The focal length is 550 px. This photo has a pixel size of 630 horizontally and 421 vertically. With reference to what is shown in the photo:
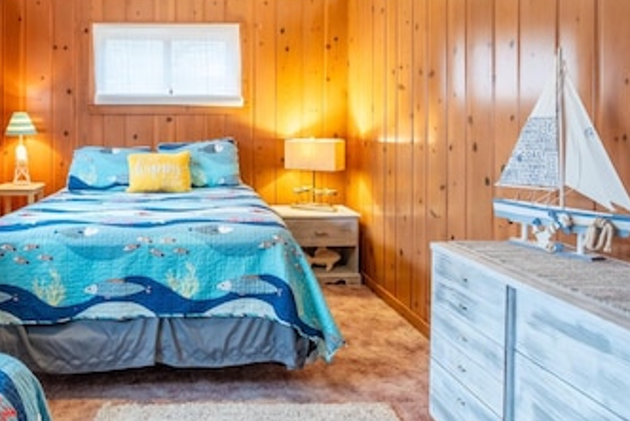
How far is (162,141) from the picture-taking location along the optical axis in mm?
4331

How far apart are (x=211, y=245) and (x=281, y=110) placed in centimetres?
226

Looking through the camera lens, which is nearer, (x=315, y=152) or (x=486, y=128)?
(x=486, y=128)

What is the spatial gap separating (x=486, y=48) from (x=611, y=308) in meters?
1.57

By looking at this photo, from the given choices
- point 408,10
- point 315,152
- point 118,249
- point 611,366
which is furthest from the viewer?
point 315,152

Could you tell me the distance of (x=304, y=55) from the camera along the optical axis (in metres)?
4.51

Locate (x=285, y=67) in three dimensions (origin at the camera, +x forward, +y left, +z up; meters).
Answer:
(4.50, 0.26, 1.20)

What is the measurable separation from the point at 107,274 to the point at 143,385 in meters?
0.54

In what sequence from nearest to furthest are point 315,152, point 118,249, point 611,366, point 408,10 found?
point 611,366, point 118,249, point 408,10, point 315,152

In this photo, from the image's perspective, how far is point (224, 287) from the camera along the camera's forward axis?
98.8 inches

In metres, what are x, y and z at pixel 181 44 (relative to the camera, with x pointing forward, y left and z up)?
(4.24, 1.10, 1.36)

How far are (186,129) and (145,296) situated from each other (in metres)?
2.22

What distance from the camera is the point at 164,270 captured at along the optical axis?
2445mm

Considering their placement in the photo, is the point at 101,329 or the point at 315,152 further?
the point at 315,152

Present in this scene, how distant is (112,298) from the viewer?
238 cm

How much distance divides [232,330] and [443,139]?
150 centimetres

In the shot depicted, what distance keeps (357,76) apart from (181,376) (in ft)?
8.86

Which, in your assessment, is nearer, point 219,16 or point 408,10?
point 408,10

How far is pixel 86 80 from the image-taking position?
13.6ft

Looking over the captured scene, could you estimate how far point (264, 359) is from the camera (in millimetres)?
2619

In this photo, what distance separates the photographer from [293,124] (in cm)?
458

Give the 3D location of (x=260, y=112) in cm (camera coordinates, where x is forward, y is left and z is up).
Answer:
(449, 46, 82)

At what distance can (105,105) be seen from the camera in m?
4.18
